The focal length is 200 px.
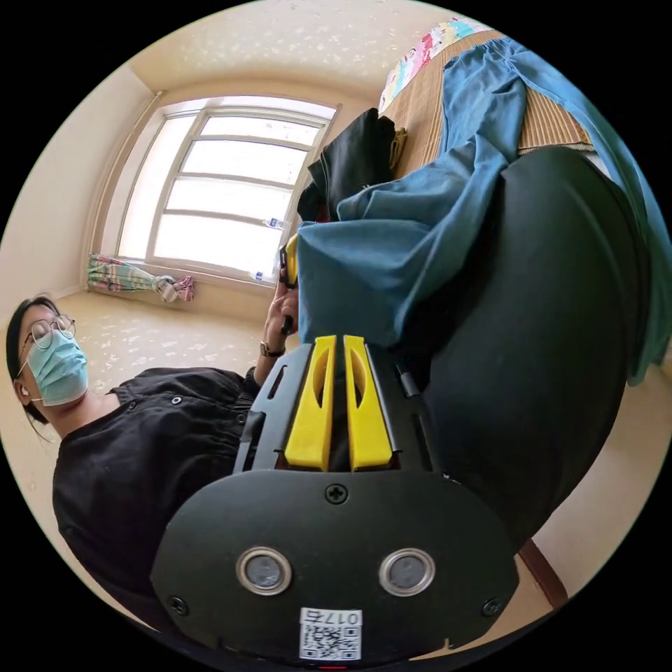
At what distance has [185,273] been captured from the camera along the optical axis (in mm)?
1550

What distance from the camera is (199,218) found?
1559mm

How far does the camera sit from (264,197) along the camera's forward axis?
5.329 ft

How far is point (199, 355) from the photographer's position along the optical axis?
1.09m

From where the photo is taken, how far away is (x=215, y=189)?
4.861 ft

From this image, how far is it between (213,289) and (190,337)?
65.4 cm

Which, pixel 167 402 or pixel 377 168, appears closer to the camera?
pixel 167 402

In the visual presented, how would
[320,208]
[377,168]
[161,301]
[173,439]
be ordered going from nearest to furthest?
1. [173,439]
2. [377,168]
3. [320,208]
4. [161,301]

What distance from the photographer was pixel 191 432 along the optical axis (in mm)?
221

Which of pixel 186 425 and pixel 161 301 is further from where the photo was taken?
pixel 161 301

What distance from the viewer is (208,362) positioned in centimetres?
106.4

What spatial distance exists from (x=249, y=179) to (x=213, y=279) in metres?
1.13

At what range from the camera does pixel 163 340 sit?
3.510 feet

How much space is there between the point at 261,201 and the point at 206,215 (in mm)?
627

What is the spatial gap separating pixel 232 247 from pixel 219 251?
150 mm

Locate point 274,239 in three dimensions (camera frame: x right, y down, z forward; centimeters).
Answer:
(-61.7, -106.1, 180.2)

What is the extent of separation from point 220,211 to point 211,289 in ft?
2.84

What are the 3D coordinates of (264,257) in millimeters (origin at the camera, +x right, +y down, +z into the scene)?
(-724, -876, 1854)

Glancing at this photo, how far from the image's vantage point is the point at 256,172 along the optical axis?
4.936 feet

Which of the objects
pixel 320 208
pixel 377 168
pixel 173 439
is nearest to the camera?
pixel 173 439

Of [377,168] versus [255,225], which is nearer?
[377,168]

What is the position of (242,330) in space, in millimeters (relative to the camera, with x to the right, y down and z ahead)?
(-823, -106, 1654)

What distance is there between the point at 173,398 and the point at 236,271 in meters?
1.90
